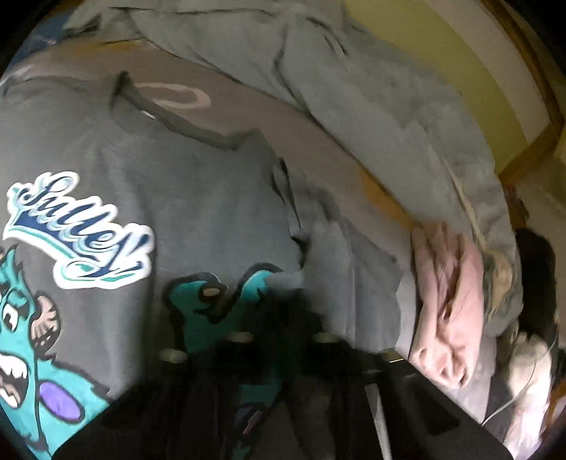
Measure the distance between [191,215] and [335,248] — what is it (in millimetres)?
91

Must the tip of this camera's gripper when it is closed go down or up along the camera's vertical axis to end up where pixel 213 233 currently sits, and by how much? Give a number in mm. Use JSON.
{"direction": "up", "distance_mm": 39}

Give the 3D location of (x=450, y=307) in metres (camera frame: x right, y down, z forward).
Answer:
(0.152, 0.063, 0.146)

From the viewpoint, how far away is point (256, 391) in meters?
0.09

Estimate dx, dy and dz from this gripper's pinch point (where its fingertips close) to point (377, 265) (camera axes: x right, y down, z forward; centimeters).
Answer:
(7.6, -1.4, 3.4)

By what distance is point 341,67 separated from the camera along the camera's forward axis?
0.24 metres

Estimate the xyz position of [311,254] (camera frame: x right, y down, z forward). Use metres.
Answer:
(0.018, 0.010, 0.136)

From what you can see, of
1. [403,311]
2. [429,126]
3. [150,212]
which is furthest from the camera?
[429,126]

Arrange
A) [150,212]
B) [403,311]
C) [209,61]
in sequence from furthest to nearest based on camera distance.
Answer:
[209,61] → [403,311] → [150,212]

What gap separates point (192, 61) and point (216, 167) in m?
0.28

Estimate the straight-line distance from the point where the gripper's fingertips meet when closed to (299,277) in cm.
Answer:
1.6

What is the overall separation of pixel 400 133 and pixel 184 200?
291mm

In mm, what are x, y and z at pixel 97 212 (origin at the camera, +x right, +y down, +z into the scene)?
(-109, -15, 93)

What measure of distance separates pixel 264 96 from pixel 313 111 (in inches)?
3.04

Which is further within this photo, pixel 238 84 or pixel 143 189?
pixel 238 84

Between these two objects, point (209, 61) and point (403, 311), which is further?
point (209, 61)

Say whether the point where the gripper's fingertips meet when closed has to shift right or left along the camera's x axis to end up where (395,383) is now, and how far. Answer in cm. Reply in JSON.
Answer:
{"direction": "right", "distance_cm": 3.6}

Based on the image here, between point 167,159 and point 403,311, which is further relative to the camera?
point 403,311

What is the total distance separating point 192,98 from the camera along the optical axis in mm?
199

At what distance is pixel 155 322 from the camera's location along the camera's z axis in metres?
0.09

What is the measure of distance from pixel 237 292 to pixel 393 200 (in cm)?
26.6

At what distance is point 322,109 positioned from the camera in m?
0.26

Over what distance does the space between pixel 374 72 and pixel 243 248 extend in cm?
54.0

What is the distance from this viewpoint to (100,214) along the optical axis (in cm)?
9.4

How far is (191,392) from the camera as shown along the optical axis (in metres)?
0.05

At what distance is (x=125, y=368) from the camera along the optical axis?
6.6 centimetres

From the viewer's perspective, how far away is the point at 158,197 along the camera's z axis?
0.12 meters
